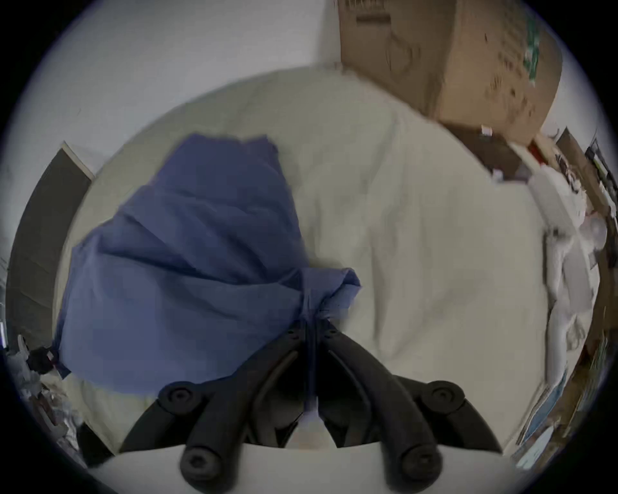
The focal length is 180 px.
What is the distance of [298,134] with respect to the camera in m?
0.202

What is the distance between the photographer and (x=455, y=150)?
0.183 meters

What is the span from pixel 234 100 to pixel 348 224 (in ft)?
1.291

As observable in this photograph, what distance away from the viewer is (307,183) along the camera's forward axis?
0.539 feet

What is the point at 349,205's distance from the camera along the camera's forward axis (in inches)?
5.94

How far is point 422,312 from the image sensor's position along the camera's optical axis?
110 millimetres

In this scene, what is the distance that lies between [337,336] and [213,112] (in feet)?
1.450

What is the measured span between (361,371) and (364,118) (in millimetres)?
288

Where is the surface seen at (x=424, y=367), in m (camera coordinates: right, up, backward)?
(0.081, -0.085, -0.093)

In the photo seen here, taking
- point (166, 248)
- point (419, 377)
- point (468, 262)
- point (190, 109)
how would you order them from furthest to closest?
point (190, 109), point (166, 248), point (468, 262), point (419, 377)

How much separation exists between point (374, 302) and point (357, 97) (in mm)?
343

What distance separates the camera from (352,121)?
0.691 feet

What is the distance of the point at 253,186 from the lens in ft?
0.539

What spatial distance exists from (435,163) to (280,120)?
21.7 centimetres

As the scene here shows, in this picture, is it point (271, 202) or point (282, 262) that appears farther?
point (271, 202)

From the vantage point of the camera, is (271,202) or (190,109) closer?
(271,202)

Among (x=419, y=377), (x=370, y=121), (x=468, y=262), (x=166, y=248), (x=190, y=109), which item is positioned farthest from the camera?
(x=190, y=109)

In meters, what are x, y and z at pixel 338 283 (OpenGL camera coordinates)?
(0.020, -0.024, -0.120)

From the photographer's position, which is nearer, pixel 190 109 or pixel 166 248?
pixel 166 248

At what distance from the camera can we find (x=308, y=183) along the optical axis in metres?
0.164

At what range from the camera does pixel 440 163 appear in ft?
0.558

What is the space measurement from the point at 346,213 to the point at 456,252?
0.104 metres

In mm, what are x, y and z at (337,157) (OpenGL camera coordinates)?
(31, 96, -178)
